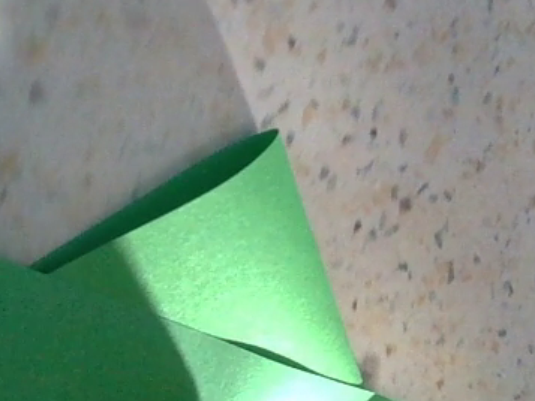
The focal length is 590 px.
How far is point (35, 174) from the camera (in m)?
0.069
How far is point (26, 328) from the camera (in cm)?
7.0
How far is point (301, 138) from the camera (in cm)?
8.9
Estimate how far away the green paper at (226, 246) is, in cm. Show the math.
Real size ≈ 3.0 cm
Endpoints: (196, 327), (270, 131)
Apparent size = √((270 - 196)² + (327 - 131)²) = 210 px
Distance = focal length · real size / apparent size = 590 · 3.0 / 210 = 8.4 cm
